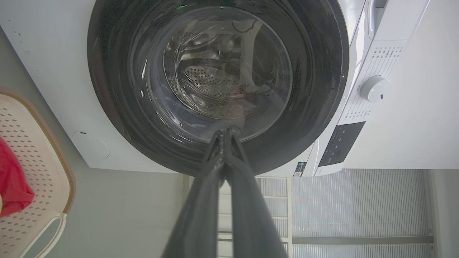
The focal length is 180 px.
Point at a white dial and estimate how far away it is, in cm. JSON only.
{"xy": [375, 89], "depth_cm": 36.5}
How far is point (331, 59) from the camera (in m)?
0.304
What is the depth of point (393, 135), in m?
0.487
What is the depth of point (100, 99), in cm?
37.0
